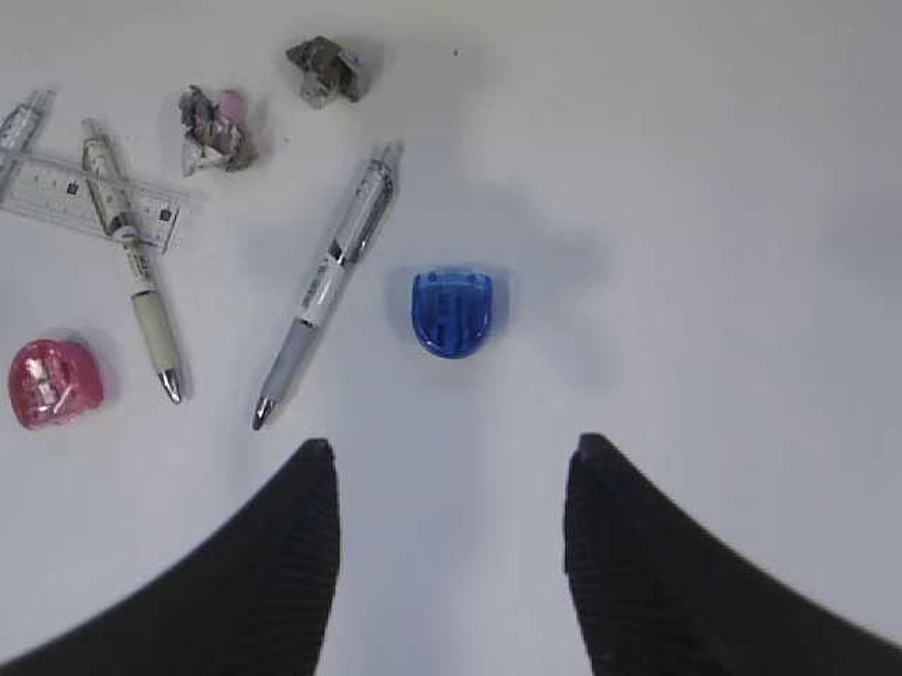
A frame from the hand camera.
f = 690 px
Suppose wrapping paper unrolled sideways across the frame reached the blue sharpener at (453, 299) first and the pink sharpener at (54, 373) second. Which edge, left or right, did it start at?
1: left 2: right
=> 2: right
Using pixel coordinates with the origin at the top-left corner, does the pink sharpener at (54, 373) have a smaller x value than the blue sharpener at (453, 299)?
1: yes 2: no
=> 1: yes
